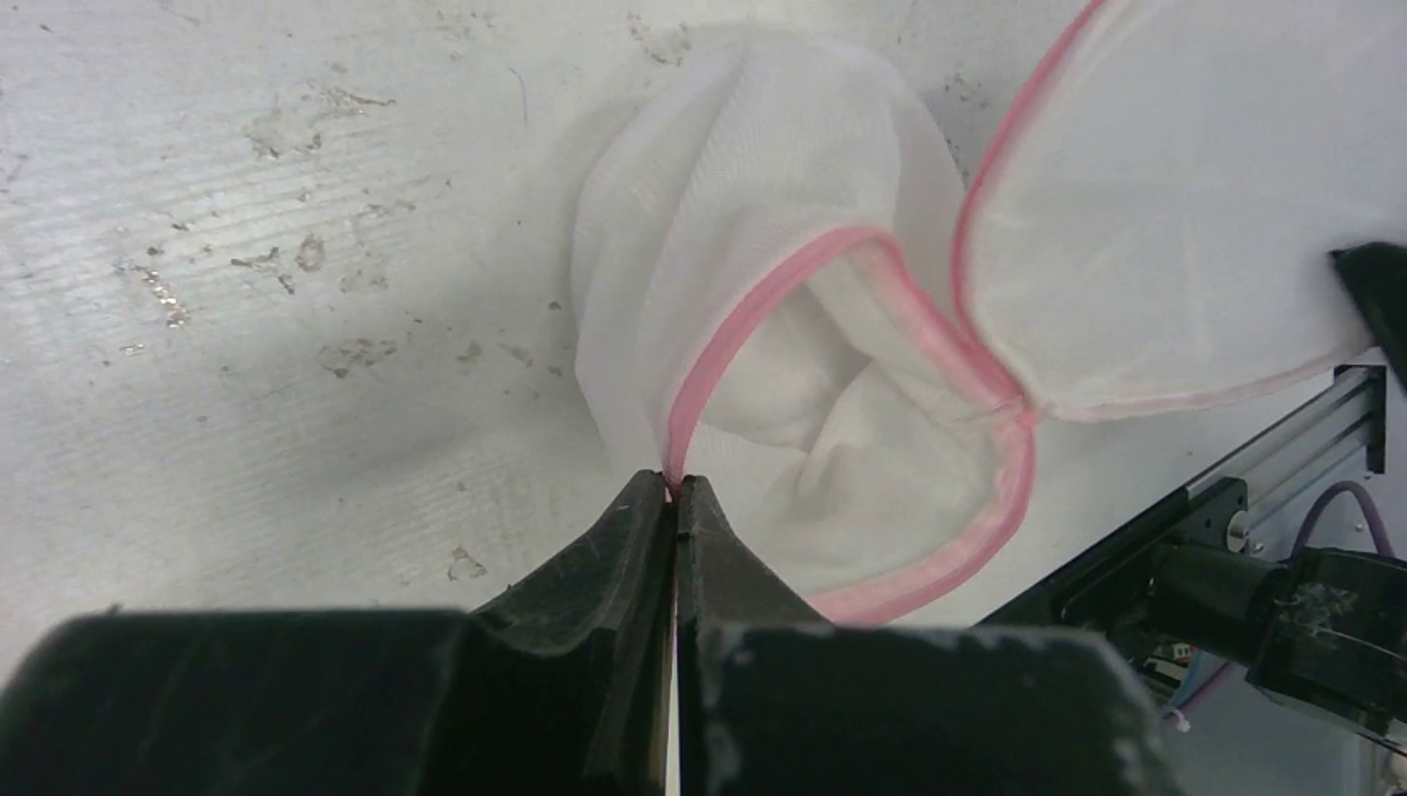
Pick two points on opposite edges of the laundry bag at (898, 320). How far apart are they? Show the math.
Real span ≈ 24.2 cm
Edge pixels: (577, 353), (1332, 276)
Apparent span = √((1332 − 577)² + (353 − 276)²) = 759 px
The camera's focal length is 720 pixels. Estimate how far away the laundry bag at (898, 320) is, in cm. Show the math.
Distance = focal length × real span ÷ apparent span = 720 × 24.2 ÷ 759 = 23.0 cm
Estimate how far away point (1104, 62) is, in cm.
19.7
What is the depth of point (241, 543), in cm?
21.4
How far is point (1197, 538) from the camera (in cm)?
46.0
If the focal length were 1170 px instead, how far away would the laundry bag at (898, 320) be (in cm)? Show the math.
Distance = focal length × real span ÷ apparent span = 1170 × 24.2 ÷ 759 = 37.3 cm
